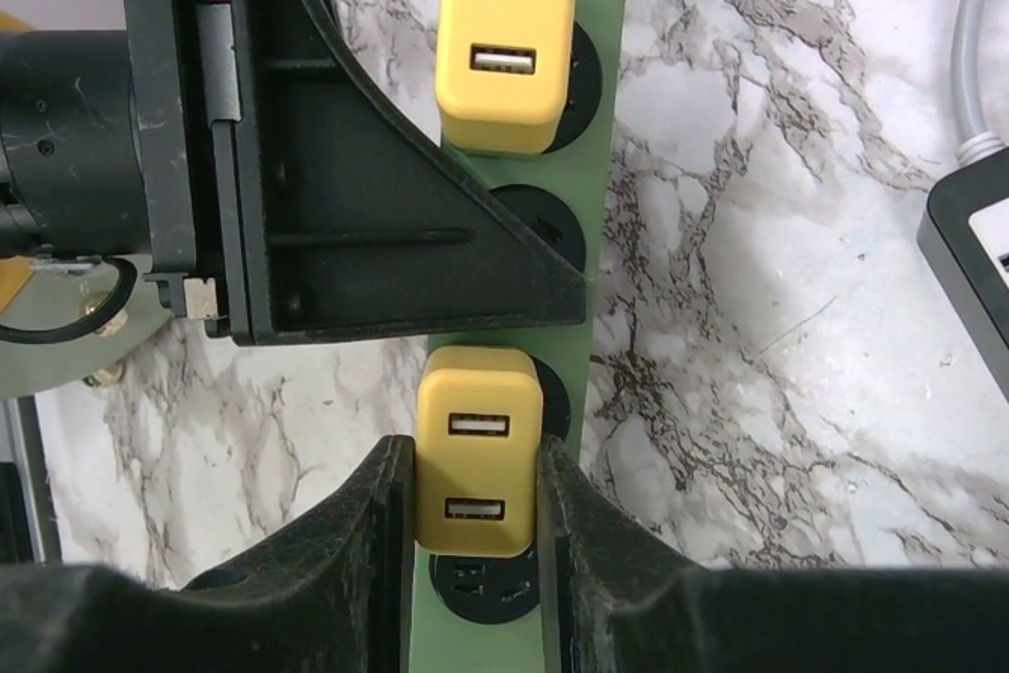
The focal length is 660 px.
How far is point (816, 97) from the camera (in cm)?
24.1
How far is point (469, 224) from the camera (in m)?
0.163
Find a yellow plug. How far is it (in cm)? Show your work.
Pixel: (504, 41)
Endpoints: (437, 70), (568, 79)
Apparent size = √((568 - 437)² + (79 - 70)²) = 131 px
Physical size ≈ 2.6 cm
Distance from the camera = focal length · physical size / apparent size = 660 · 2.6 / 131 = 13.1 cm
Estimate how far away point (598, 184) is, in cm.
17.6
